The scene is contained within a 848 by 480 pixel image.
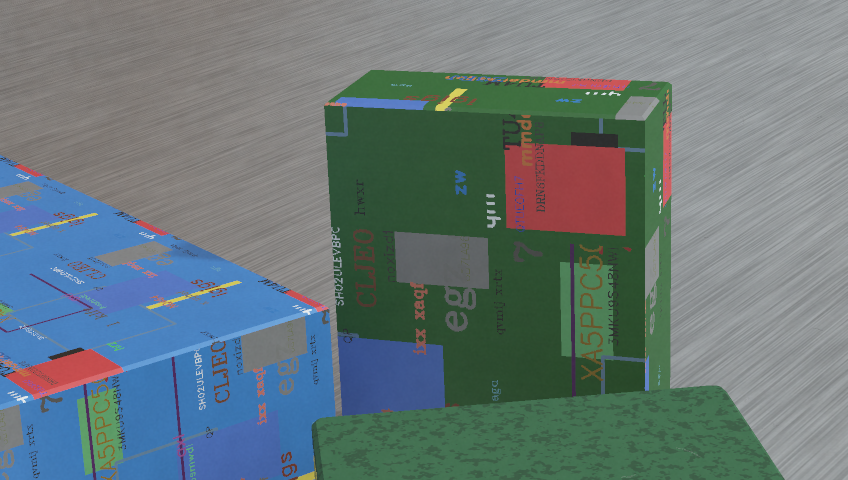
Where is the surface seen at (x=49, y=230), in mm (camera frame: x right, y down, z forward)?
(-94, -2, 463)

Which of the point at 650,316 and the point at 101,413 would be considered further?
the point at 650,316

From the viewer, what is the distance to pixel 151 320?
15.82 inches

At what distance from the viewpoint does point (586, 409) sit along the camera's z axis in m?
0.385

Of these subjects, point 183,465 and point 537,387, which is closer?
point 183,465

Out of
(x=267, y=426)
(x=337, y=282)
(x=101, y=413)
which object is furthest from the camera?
(x=337, y=282)

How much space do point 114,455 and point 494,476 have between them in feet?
0.266

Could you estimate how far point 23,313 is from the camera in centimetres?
40.9

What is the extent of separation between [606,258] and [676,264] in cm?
16.8

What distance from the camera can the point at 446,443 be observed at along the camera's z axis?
1.220 feet

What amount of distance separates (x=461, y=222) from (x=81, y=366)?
0.306 ft

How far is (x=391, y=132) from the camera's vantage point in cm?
41.6

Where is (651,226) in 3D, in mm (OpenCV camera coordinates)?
(51, -3, 412)

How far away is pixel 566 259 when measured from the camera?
413 mm

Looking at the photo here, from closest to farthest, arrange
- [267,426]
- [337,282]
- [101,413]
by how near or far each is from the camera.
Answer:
[101,413] < [267,426] < [337,282]

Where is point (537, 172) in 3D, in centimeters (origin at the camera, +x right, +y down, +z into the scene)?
(2.5, -1.5, 40.9)

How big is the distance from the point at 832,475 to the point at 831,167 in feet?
0.809

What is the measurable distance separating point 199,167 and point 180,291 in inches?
10.99

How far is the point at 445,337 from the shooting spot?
429 mm

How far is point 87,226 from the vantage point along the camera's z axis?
46.5 centimetres

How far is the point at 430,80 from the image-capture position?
1.423 ft

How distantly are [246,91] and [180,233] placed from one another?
0.614 feet

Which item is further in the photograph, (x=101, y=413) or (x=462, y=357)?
(x=462, y=357)
